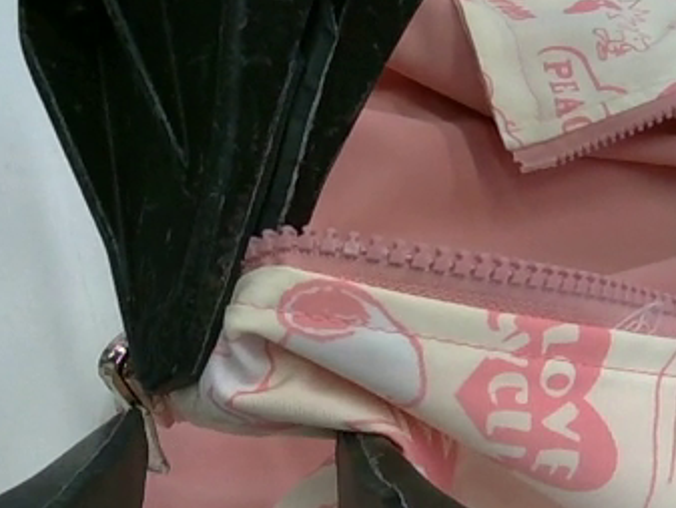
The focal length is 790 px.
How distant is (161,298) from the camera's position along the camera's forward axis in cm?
13.0

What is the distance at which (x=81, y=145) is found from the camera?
5.58 inches

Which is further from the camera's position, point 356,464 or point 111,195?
point 111,195

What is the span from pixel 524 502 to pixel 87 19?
0.404ft

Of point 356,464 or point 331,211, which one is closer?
point 356,464

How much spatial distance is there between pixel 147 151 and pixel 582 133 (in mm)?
220

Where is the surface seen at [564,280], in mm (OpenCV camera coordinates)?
(39, 5, 139)

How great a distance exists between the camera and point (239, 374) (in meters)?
0.128

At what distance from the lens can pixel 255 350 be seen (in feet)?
0.421

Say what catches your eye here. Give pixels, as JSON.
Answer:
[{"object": "small metal zipper slider", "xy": [121, 380]}]

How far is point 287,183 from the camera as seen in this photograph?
13.0 centimetres

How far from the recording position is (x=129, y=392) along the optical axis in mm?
139

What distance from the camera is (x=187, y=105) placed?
131 mm

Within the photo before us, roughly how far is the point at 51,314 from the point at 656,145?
25.8cm

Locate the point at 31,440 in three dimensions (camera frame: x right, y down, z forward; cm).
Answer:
(-11.3, 6.8, 27.6)

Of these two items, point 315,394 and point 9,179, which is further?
point 9,179

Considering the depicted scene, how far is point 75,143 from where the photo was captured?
0.141 meters

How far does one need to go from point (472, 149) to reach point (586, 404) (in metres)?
0.229
